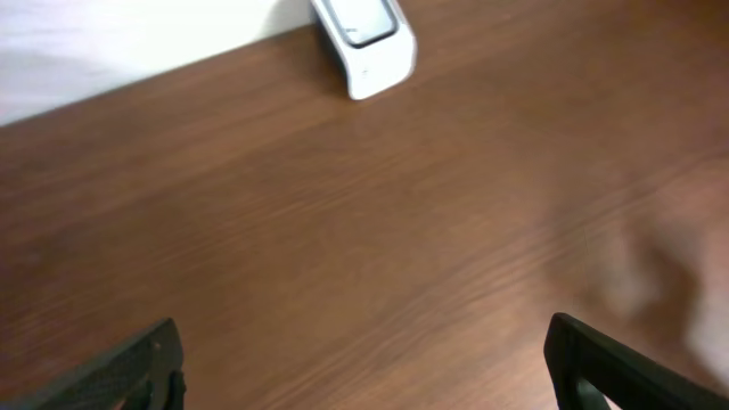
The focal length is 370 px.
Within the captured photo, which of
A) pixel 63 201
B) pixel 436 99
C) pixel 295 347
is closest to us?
pixel 295 347

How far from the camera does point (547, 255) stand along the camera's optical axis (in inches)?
16.39

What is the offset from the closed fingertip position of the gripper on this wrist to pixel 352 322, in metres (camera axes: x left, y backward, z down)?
(0.013, -0.276, 0.084)

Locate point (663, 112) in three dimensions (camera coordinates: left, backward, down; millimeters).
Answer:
(-412, -508, -130)

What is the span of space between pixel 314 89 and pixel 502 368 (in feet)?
1.256

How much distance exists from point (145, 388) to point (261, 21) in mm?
481

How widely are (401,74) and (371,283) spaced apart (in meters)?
0.264

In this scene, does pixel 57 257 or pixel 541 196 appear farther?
pixel 541 196

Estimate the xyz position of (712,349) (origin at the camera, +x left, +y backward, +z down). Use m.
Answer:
(-0.373, -0.396, 0.155)

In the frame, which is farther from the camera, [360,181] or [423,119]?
[423,119]

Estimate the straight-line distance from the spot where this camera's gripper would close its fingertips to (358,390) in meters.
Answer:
0.291

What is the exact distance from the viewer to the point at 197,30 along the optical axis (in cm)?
43.3

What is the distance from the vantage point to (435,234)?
0.413 metres

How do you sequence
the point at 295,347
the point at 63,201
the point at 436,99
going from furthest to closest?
the point at 436,99 > the point at 63,201 > the point at 295,347

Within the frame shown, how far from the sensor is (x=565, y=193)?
17.60 inches

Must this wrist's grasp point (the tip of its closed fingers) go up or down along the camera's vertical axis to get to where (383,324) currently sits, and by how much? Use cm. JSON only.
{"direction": "down", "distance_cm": 8.6}

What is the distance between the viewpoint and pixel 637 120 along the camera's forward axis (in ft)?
1.634

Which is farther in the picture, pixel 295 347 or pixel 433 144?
pixel 433 144

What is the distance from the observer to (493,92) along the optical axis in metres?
0.492

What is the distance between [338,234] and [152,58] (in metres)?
0.307

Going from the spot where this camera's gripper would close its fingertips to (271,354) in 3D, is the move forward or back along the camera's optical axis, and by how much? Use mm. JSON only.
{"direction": "forward", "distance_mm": 258}

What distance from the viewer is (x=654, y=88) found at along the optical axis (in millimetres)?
522

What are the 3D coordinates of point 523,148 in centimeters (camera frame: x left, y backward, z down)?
(-19.8, -46.5, -7.2)

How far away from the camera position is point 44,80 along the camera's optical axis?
397 mm

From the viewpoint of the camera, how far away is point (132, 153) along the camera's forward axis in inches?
16.29

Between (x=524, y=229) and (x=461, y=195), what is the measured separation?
0.081 metres

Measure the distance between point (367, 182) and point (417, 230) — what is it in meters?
0.079
